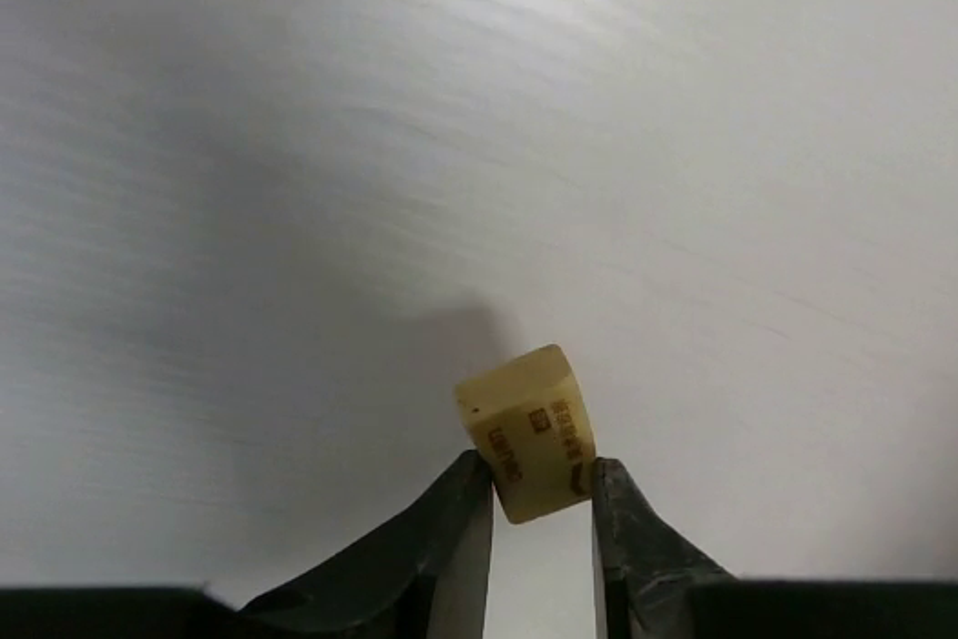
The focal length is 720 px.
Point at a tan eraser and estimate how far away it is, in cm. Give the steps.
Position in the image: (523, 415)
Endpoints: (484, 458), (586, 413)
Size in the image = sqrt((586 - 484)**2 + (458 - 413)**2) = 111 px
Physical size ~ 2.1 cm
Distance = focal length * physical size / size in the image = 720 * 2.1 / 111 = 13.6 cm
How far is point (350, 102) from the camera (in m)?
0.12
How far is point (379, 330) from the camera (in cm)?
14.8
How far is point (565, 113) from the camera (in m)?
0.14
